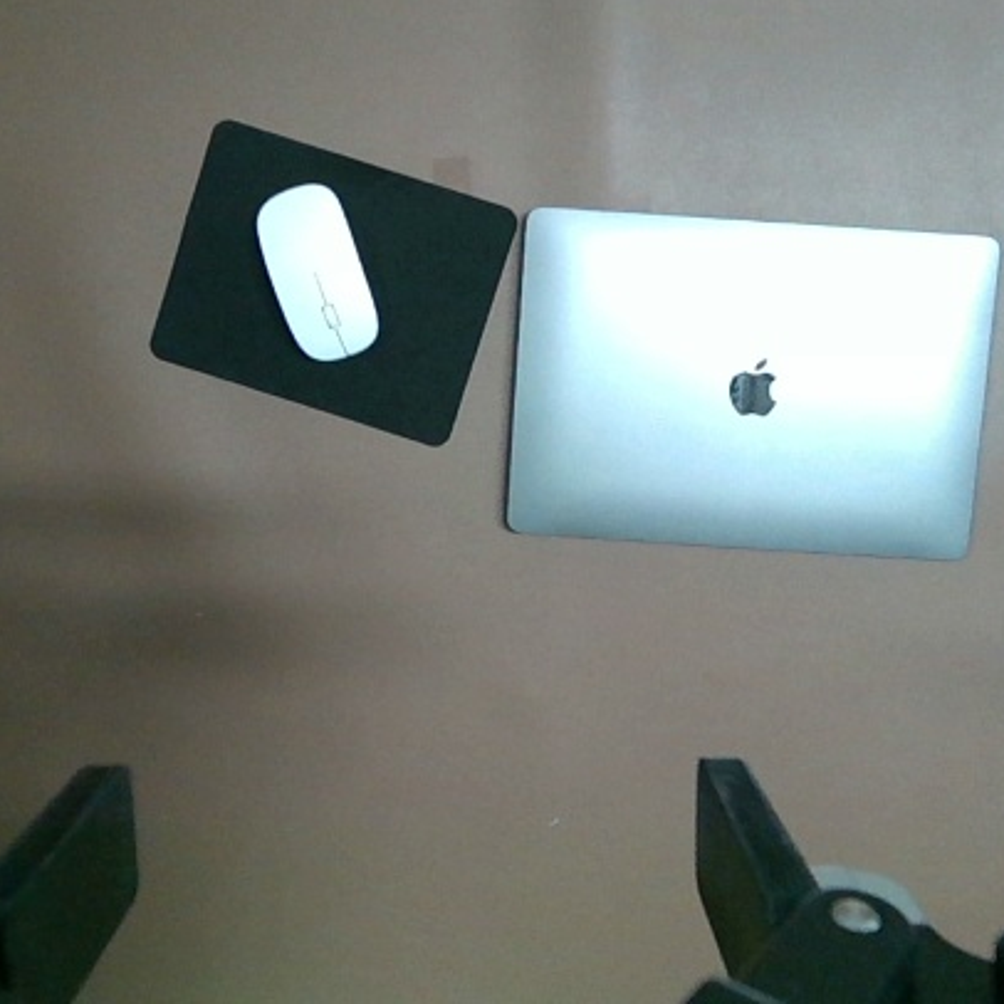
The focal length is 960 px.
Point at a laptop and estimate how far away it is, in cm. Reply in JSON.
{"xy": [738, 384], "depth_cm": 62.0}
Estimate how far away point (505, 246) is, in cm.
62.0
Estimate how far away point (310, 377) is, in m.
0.630
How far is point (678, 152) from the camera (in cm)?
61.4
